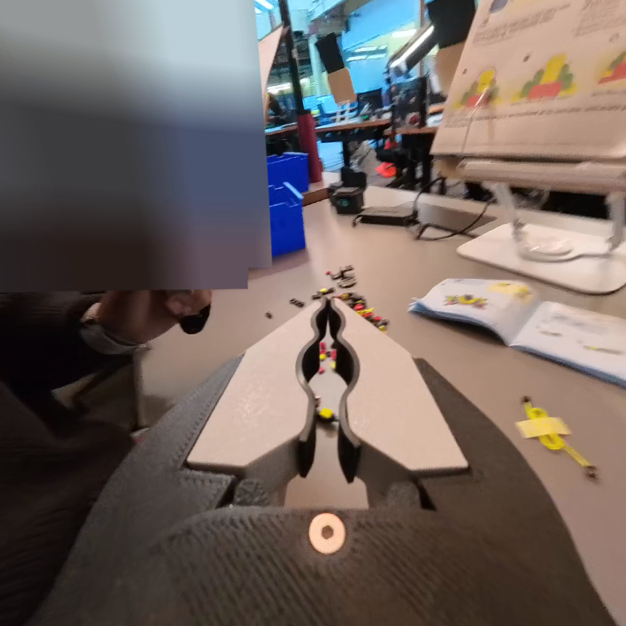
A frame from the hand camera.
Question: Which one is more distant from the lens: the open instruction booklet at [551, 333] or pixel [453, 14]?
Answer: pixel [453, 14]

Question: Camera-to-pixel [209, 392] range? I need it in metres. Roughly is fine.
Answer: approx. 0.08 m

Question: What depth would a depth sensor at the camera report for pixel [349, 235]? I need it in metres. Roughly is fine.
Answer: approx. 0.68 m

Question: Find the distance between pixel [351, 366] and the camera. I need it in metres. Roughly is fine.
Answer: approx. 0.10 m

